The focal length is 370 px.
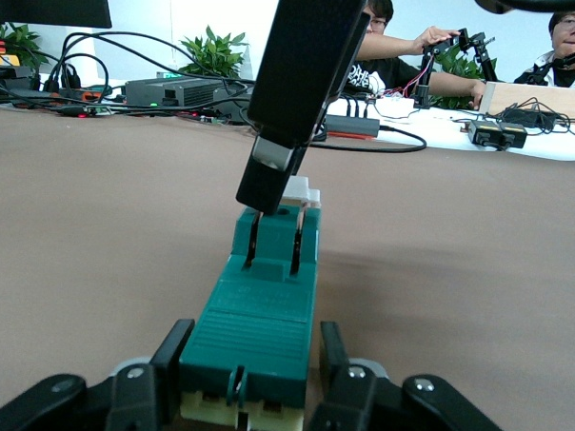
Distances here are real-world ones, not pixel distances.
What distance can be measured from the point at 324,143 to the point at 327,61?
1.415 ft

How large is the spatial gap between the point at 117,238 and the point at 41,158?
0.743 ft

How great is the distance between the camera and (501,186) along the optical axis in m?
0.423

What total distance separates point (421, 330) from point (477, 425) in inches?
3.97

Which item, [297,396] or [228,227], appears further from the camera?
[228,227]

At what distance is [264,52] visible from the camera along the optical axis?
145 millimetres

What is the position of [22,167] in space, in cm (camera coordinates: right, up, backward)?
(-27.0, 4.8, -37.3)

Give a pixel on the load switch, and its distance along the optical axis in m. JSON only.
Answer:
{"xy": [262, 307], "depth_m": 0.147}

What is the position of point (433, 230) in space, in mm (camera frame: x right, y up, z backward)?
(120, -12, -301)

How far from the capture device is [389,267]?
0.796 feet

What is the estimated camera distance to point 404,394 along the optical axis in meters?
0.107

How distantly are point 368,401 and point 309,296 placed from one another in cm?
5.9

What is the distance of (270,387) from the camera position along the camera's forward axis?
4.67 inches

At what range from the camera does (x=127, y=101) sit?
0.715 m

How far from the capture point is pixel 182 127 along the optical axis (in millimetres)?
594

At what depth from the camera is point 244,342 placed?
130mm

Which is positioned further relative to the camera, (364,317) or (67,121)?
(67,121)

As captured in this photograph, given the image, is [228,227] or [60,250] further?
[228,227]
